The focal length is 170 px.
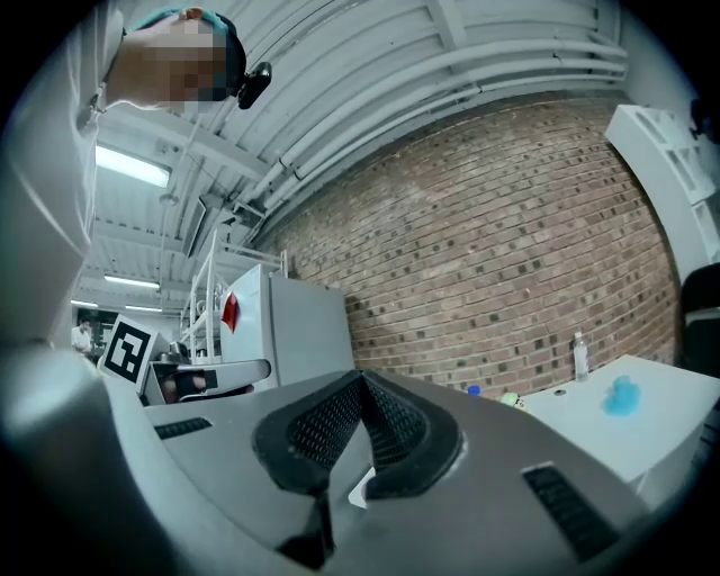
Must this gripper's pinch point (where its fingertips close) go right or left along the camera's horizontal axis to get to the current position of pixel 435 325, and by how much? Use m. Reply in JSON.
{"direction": "right", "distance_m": 0.377}

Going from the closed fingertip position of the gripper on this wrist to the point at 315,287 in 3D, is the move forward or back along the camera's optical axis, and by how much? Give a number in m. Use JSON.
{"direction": "forward", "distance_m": 0.728}

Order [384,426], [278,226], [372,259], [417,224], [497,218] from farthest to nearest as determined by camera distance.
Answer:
[278,226] > [372,259] > [417,224] > [497,218] > [384,426]

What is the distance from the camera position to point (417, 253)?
888 mm

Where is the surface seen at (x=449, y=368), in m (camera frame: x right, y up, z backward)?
(0.429, -0.391, -0.730)

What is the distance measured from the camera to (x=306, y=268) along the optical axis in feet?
4.428

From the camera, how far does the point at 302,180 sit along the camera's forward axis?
49.19 inches

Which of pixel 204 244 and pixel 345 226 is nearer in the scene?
pixel 345 226

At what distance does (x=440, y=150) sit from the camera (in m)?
0.864

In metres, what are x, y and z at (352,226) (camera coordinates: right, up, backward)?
(-0.059, 0.430, -1.151)

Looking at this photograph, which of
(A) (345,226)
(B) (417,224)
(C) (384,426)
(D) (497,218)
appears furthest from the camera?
(A) (345,226)

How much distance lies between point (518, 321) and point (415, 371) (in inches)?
21.73

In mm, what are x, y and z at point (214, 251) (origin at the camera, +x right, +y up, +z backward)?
(-942, 236, -883)

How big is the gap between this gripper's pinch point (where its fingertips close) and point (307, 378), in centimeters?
64.8

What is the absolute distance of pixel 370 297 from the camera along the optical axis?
1007 mm

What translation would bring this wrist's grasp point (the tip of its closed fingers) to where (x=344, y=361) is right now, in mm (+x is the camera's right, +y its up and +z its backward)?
(-80, -340, -759)

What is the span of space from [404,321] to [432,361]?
0.829 feet

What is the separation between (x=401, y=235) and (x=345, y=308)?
22.34 inches

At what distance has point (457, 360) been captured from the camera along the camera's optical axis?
717 millimetres

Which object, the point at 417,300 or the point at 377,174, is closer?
the point at 417,300

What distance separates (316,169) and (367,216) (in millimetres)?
615

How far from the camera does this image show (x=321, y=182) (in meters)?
1.420

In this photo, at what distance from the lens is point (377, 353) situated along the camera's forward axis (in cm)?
93.8

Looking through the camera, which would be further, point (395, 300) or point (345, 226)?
point (345, 226)

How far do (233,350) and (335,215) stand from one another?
111.2cm

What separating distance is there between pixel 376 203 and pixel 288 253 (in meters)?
0.939

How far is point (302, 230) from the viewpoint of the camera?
4.793 ft
